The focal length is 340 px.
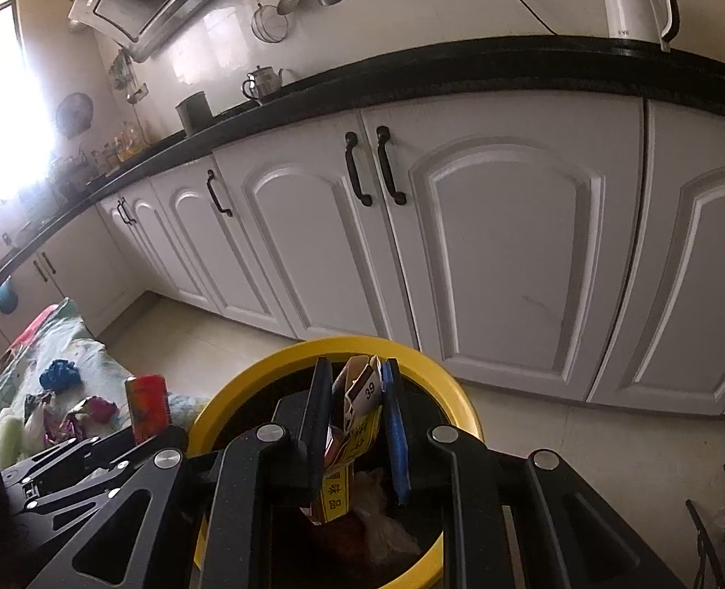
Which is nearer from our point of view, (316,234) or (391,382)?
(391,382)

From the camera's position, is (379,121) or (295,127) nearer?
(379,121)

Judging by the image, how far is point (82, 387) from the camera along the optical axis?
0.302 m

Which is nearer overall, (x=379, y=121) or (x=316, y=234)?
(x=379, y=121)

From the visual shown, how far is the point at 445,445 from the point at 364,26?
1.108 m

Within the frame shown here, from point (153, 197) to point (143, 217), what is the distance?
0.202 m

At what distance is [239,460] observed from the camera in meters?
0.066

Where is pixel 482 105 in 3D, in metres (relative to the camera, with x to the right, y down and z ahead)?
(0.150, -0.233, 0.349)

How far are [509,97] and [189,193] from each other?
79.3cm

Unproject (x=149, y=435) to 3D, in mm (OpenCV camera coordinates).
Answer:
(-126, 84, 156)

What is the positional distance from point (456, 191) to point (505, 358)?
358 millimetres

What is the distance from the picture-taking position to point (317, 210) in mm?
611

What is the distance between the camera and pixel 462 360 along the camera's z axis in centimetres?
68.6

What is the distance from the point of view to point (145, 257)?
1.307 metres

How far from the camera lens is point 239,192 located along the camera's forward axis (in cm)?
68.3

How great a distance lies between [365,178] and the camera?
511mm

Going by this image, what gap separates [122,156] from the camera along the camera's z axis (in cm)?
149.6

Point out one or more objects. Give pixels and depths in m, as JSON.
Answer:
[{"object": "yellow-rimmed bin", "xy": [229, 404], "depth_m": 0.314}, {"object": "red candy tube", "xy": [147, 406], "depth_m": 0.160}, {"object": "folded snack packet", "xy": [351, 420], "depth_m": 0.101}]
